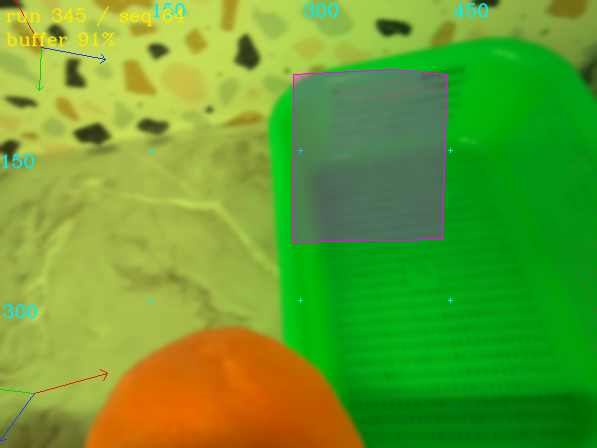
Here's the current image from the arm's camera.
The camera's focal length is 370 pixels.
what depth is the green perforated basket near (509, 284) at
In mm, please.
About 387 millimeters.

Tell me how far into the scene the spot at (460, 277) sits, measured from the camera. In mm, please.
About 392 millimeters.

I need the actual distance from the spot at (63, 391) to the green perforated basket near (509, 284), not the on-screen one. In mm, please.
About 454 millimeters.

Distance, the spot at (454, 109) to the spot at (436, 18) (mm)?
About 103 millimeters.

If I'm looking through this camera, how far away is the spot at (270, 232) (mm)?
About 434 millimeters.

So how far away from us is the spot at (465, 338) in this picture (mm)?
About 361 millimeters.

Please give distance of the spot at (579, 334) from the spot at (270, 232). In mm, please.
About 283 millimeters.

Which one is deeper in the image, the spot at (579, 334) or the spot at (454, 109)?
The spot at (454, 109).

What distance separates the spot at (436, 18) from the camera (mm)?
About 477 millimeters.

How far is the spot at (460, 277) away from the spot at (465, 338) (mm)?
About 56 millimeters.

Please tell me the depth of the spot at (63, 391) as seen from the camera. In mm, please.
About 346 millimeters.

